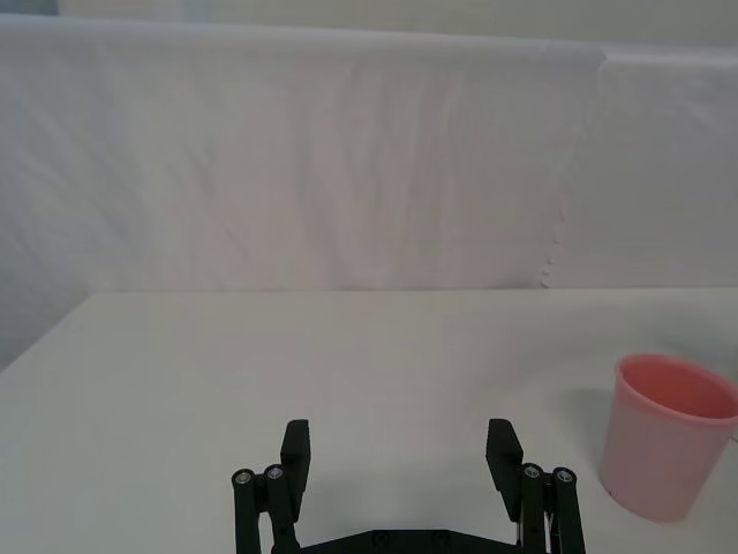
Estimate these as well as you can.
**Say the depth of pixel column 288, row 72.
A. 29.2 centimetres
B. 132.4 centimetres
C. 80.0 centimetres
D. 48.3 centimetres**
D

**Say the depth of pixel column 473, row 262.
A. 128.3 centimetres
B. 60.9 centimetres**
B

**Say the depth of pixel column 601, row 226.
A. 114.7 centimetres
B. 60.1 centimetres**
B

